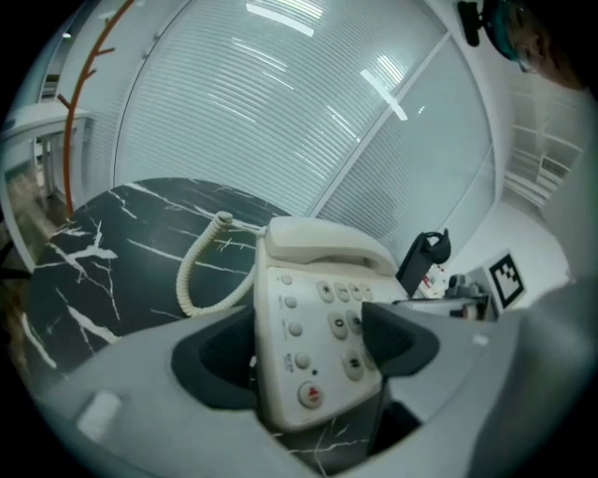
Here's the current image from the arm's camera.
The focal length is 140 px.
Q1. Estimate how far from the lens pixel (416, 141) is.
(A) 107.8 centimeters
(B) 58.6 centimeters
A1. B

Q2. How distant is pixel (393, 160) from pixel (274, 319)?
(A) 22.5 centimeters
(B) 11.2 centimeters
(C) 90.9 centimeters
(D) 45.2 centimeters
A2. C

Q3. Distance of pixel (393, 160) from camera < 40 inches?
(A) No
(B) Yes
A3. B

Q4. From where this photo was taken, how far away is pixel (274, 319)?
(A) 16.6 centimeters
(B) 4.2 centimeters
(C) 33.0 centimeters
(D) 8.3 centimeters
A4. D

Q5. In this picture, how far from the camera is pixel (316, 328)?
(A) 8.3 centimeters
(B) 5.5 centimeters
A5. A

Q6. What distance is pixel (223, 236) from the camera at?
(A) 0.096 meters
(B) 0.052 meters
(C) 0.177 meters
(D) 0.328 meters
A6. D

